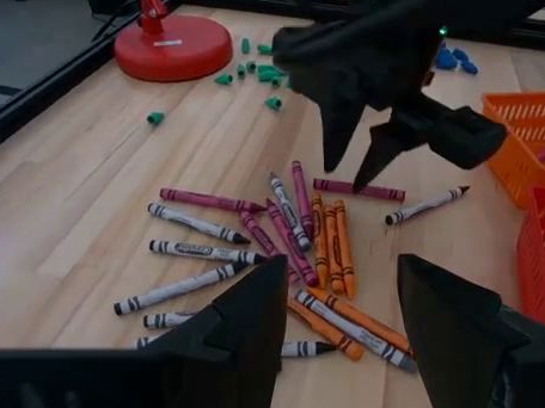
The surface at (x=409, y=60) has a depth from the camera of 9.0 in.
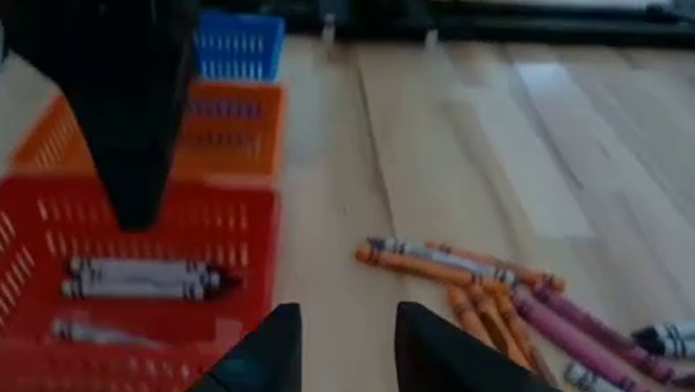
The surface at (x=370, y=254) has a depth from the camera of 13.5 in.
